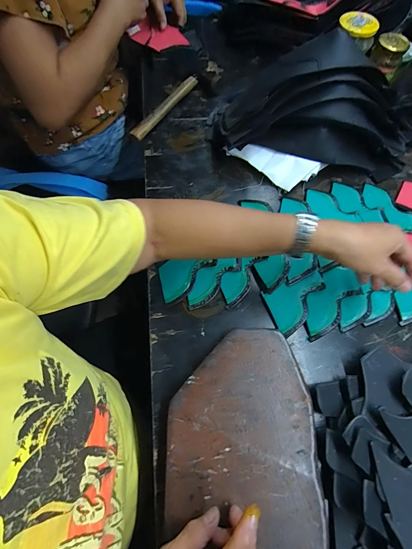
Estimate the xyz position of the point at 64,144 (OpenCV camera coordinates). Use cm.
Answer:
(-35.9, -33.1, 68.7)

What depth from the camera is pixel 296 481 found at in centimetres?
31.4

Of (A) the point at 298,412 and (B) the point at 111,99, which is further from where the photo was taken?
(B) the point at 111,99

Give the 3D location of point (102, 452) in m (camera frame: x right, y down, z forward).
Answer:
(-0.093, 0.160, 0.250)

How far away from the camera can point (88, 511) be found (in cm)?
23.4

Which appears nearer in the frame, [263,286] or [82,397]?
[82,397]

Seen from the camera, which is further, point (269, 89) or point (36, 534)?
point (269, 89)

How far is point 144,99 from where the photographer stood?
59.9 cm

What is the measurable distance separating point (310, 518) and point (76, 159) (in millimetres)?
844

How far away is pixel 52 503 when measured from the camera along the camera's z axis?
20.0cm

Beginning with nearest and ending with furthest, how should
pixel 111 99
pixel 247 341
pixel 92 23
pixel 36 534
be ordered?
pixel 36 534
pixel 247 341
pixel 92 23
pixel 111 99

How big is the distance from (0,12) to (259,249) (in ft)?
1.726

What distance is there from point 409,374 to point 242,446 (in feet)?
0.733

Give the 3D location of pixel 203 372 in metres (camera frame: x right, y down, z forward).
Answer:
(-0.003, 0.127, 0.359)

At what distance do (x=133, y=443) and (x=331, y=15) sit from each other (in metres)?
0.868

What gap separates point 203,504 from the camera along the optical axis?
30.3cm

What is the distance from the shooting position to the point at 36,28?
44.3 centimetres

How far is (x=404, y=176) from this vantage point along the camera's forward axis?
52.4 cm

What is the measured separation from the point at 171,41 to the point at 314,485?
85.2 centimetres

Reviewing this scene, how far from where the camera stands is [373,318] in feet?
1.330

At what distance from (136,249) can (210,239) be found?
0.275ft

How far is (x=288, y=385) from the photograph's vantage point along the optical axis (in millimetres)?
354

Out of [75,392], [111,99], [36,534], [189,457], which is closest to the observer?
[36,534]
